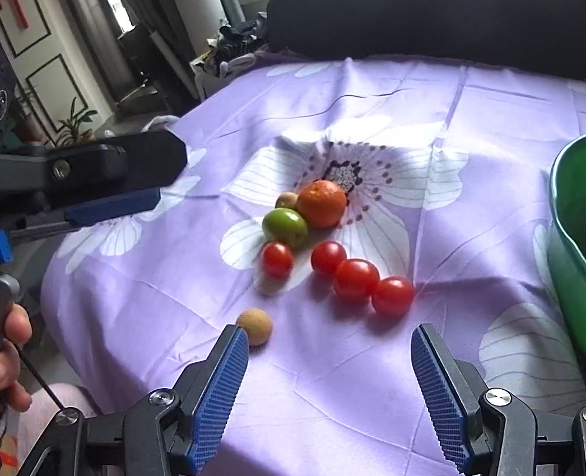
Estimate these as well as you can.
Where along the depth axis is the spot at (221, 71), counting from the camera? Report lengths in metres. 0.748 m
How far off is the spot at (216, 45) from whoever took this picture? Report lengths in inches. 29.6 in
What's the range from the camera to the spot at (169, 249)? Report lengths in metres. 0.304 m
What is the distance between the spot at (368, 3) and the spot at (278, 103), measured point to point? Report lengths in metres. 0.301 m
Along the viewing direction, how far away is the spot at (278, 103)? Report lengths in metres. 0.524 m
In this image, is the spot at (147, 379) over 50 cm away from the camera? no
